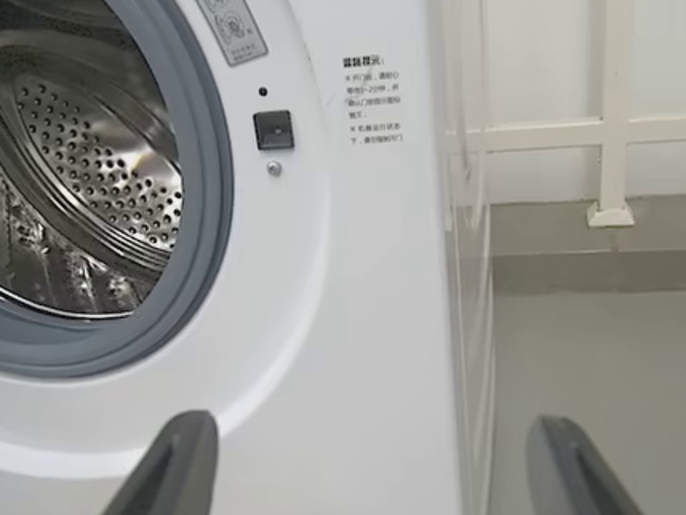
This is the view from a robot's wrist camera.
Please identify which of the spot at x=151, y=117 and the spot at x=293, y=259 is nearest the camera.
The spot at x=293, y=259
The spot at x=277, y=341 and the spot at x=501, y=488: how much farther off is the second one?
30.0cm
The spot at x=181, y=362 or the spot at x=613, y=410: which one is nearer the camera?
The spot at x=181, y=362
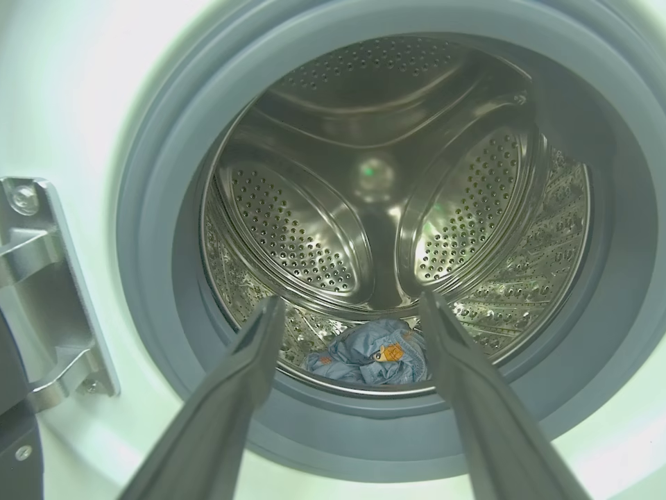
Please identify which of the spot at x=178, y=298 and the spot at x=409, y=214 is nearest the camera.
The spot at x=178, y=298
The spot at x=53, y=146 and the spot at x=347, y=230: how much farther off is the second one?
36.0cm
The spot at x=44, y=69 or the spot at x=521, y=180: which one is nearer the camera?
The spot at x=44, y=69
